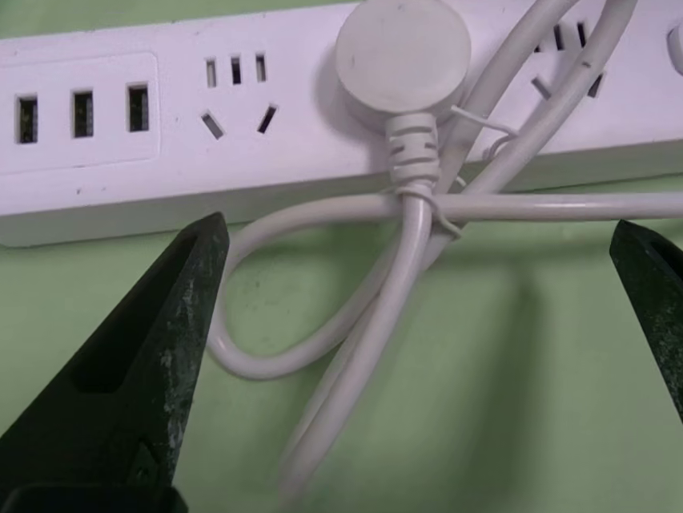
depth of point (366,184)
In mm, please. Roughly is fine.

131 mm

Is point (512,199) further away from the camera than point (47,480)? Reply YES or NO.

YES

What's the depth to point (139,151) (mm)? Roughly is fine.

133 mm

How far away from the viewer does point (379,218) sit (mm)? Roughly is fine.

123 mm

What's the camera depth reading for point (589,143) (mm)? Roughly is fine.

124 mm

What is the distance between the camera and point (660,113) (mm)? Roughly is fine.

124 mm

Measure the straight-line distance from point (660,113) to point (379,218). In mm, please. Roughly is fine.

77 mm

